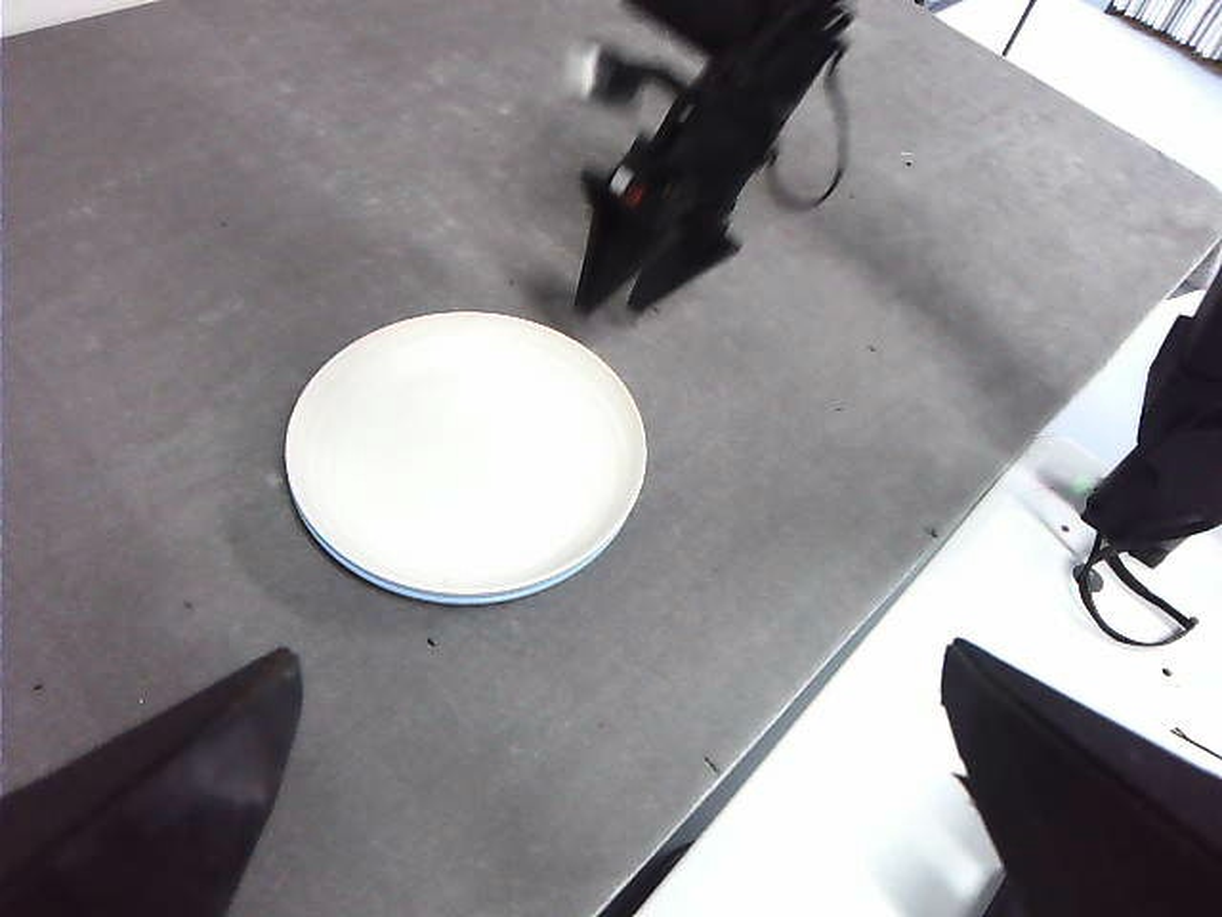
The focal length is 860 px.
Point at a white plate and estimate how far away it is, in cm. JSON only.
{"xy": [464, 449], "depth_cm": 51.7}
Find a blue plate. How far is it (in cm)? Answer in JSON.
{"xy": [442, 587], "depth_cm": 46.4}
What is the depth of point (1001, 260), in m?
0.742
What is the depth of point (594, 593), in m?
0.492
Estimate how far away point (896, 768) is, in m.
0.461
